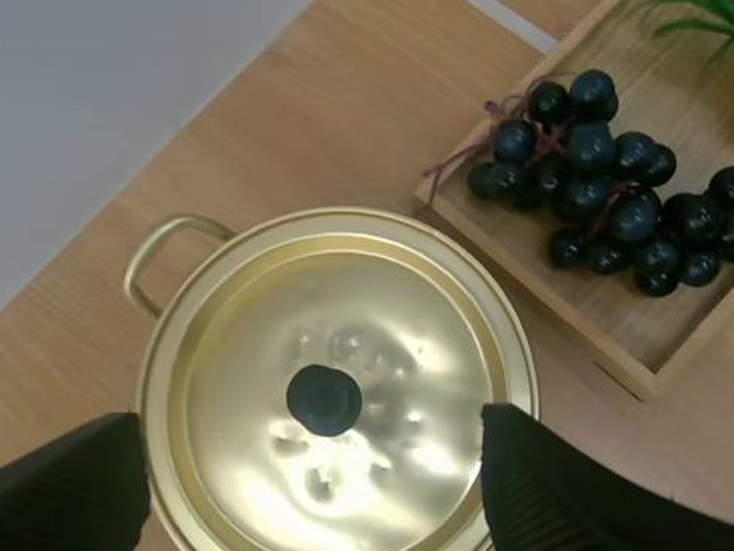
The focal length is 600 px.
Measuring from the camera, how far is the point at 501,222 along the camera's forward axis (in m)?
0.32

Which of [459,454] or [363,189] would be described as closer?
[459,454]

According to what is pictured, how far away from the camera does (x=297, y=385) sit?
8.68 inches

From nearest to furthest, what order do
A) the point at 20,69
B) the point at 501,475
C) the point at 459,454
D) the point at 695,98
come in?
the point at 501,475, the point at 459,454, the point at 20,69, the point at 695,98

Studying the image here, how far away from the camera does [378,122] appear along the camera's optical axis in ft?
1.19

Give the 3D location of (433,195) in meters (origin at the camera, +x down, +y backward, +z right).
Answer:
(-0.042, -0.317, 0.035)

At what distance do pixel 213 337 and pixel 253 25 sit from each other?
0.21 m

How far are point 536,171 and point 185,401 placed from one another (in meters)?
0.20

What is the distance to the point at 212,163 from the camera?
369mm

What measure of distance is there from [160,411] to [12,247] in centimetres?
16.4

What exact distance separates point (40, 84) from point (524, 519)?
0.30 metres

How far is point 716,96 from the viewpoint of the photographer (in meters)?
0.33

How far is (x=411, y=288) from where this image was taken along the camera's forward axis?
0.26 metres

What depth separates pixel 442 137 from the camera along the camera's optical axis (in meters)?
0.35

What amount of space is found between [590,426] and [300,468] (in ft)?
0.51

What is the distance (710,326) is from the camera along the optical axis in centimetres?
28.0

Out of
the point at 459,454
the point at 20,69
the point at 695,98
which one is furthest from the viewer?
the point at 695,98

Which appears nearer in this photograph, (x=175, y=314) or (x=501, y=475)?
(x=501, y=475)

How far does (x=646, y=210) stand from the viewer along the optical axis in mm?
263

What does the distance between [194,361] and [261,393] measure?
1.39 inches

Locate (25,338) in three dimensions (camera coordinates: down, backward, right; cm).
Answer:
(3.8, -35.4, -20.3)

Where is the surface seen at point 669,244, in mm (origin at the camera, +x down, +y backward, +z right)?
(-14, -268, 139)

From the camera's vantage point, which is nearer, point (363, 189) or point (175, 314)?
point (175, 314)
